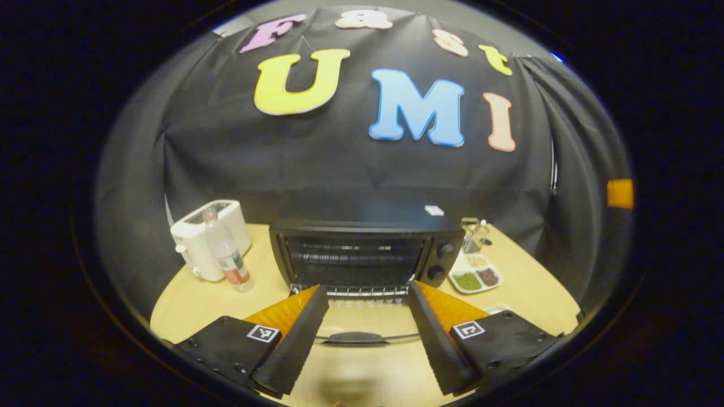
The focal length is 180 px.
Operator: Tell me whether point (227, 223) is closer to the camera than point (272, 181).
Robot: yes
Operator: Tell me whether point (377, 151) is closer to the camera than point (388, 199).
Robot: no
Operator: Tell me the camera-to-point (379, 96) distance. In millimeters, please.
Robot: About 490 mm from the camera.
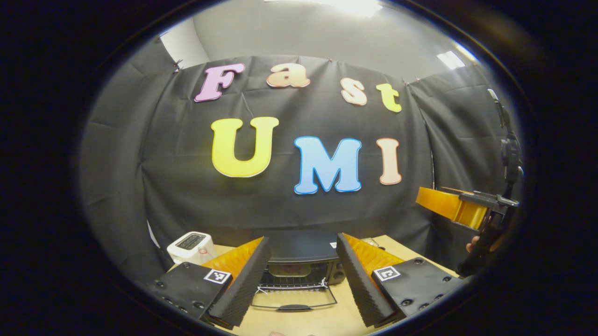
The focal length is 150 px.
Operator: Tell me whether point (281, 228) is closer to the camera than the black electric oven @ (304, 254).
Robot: no
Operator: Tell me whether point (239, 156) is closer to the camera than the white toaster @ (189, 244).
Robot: no
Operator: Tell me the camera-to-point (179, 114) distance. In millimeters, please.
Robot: About 627 mm from the camera.
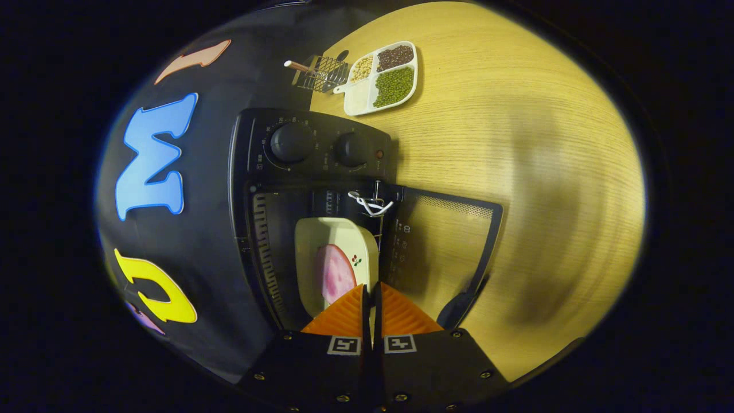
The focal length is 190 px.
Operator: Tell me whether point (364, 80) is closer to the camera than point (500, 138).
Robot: no
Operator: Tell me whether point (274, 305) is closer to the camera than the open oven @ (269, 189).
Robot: no
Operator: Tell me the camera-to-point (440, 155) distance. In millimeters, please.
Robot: About 185 mm from the camera.
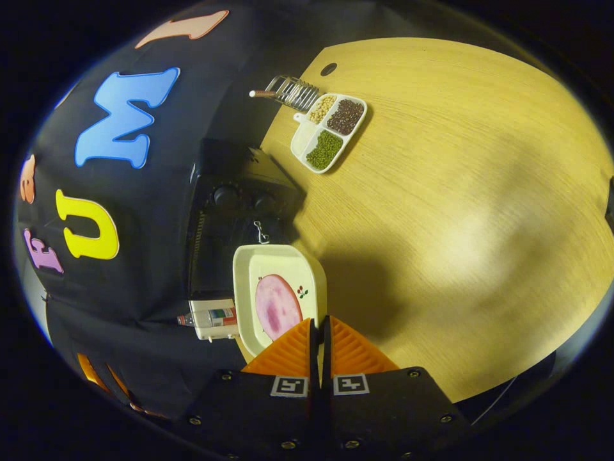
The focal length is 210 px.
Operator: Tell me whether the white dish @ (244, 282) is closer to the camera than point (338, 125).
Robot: yes
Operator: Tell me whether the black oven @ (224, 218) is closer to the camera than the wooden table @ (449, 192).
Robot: no
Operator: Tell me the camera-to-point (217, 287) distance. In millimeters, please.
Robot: About 450 mm from the camera.
